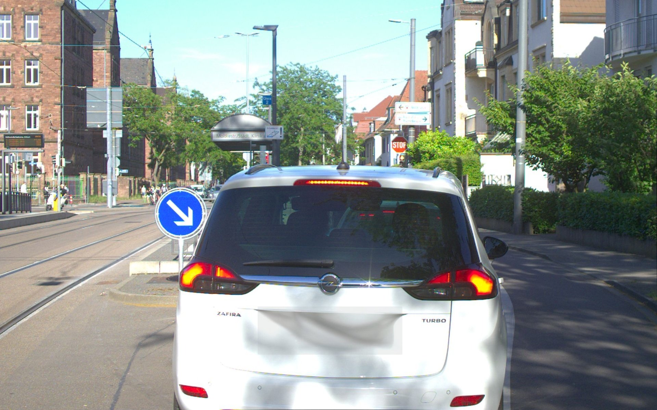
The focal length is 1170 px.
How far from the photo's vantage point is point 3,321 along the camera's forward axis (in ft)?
42.7

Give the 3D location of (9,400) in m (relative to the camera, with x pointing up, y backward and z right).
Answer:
(-1.40, -8.25, -2.23)

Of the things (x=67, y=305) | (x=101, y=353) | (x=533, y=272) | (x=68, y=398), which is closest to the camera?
(x=68, y=398)

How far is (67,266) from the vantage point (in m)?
21.4

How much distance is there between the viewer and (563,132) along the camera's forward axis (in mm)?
34355

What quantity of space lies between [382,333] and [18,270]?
15486 millimetres

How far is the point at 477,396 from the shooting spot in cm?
574

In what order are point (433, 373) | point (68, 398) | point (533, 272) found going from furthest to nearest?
point (533, 272), point (68, 398), point (433, 373)

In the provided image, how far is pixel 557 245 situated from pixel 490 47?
35707 millimetres

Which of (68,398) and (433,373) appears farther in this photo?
(68,398)

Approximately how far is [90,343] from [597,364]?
187 inches

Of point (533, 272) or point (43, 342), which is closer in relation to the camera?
point (43, 342)

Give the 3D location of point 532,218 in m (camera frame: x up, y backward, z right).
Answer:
(-0.53, -34.47, 6.06)

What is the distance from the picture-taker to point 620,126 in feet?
95.8

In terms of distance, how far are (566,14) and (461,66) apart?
19.2 m

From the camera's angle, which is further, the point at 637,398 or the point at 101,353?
the point at 101,353

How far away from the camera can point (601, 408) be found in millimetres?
8400

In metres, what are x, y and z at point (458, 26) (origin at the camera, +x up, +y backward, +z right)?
(10.34, -69.80, 7.83)

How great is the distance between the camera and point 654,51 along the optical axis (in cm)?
3570

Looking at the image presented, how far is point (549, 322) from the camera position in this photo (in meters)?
13.6

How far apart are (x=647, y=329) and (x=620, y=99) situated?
16.8 metres

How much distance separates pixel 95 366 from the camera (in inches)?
387

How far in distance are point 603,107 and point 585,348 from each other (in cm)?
1972
